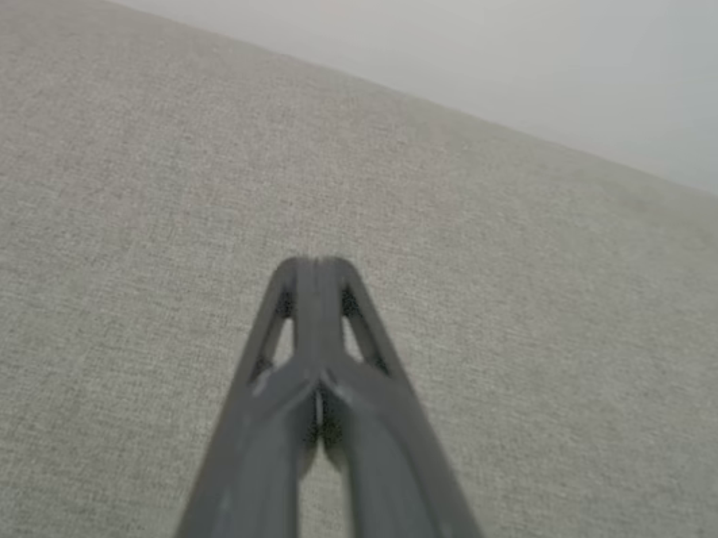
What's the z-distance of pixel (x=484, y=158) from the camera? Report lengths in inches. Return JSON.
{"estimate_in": 17.2}
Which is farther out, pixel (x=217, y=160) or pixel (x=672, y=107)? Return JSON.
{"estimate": "pixel (x=672, y=107)"}
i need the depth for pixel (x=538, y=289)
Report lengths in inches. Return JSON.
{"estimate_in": 13.2}
